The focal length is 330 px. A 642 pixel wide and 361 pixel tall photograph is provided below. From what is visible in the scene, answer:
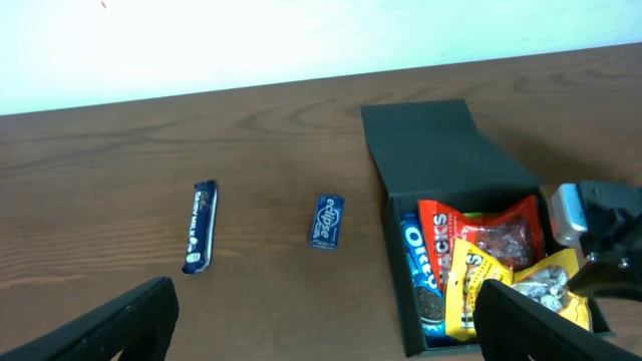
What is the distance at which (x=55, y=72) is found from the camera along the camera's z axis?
2.006ft

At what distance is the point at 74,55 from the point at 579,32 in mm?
1015

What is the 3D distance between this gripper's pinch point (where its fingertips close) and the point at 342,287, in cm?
36.1

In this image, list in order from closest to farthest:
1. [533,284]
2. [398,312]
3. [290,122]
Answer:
1. [533,284]
2. [398,312]
3. [290,122]

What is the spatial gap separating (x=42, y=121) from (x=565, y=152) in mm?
959

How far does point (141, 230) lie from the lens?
491 millimetres

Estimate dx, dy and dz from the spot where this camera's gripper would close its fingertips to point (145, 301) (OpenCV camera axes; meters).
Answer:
(-0.043, -0.004, -0.015)

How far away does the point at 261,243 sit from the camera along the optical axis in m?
0.475

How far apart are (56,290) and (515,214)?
0.623m

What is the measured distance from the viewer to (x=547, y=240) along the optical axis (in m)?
0.405

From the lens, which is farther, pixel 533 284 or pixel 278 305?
pixel 278 305

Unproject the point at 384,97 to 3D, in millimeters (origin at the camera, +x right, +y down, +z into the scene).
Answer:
(118, -160, 630)

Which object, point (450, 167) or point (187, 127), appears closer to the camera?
point (450, 167)

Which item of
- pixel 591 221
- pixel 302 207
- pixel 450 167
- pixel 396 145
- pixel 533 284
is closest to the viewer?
pixel 591 221

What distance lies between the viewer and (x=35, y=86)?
62.6cm

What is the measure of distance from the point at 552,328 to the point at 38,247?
0.632 meters

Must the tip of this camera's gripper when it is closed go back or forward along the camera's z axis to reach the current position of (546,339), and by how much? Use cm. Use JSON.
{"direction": "back", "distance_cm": 2.9}

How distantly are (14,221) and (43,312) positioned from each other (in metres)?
0.175

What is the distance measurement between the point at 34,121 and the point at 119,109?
162mm

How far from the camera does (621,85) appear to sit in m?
0.633

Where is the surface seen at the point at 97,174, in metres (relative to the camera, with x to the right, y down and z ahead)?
(-0.383, -0.010, 0.548)

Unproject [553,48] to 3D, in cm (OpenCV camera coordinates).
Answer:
(50.8, -29.2, 71.3)

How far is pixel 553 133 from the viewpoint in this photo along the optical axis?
1.875 ft

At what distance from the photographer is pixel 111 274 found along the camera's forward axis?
45.5 centimetres

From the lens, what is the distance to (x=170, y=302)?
0.307 feet

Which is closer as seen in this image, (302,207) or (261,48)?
(302,207)

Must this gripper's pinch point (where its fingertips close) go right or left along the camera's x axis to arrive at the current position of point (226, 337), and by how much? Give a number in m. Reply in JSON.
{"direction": "left", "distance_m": 0.122}
